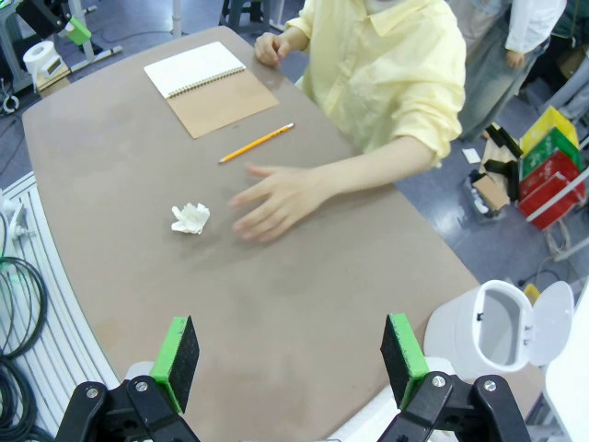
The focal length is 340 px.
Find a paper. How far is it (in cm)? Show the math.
Position in the image: (193, 218)
Edges: (176, 217), (207, 219)
Size in pixels = √((207 - 176)² + (219 - 217)²) = 31 px
Actual size ≈ 5.1 cm
Depth = focal length · actual size / size in pixels = 340 · 5.1 / 31 = 55.9 cm
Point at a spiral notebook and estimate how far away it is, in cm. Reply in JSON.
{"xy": [207, 87], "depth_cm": 67.8}
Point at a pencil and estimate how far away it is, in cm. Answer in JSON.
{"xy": [237, 152], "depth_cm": 60.5}
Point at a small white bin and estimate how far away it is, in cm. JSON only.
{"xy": [490, 331], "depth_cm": 49.3}
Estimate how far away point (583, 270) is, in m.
1.862
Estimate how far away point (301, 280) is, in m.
0.522
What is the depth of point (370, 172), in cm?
54.2
